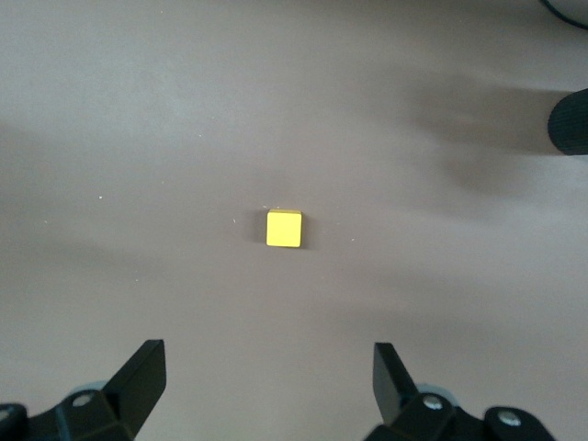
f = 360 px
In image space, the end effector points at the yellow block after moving up.
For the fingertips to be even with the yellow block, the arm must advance 0.366 m.
